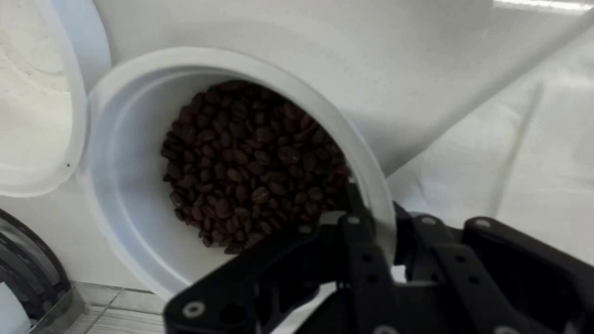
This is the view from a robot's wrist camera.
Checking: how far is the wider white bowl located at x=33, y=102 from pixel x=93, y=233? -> 0.109 m
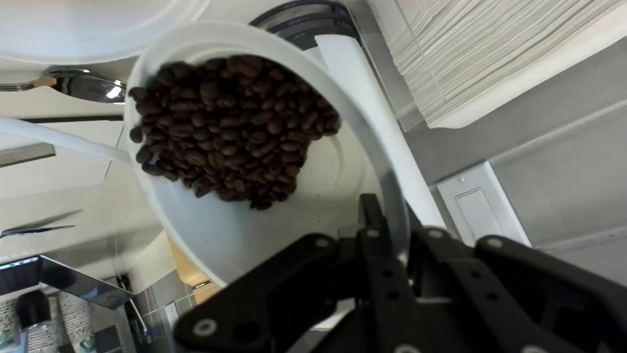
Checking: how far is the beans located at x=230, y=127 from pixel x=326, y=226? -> 0.074 m
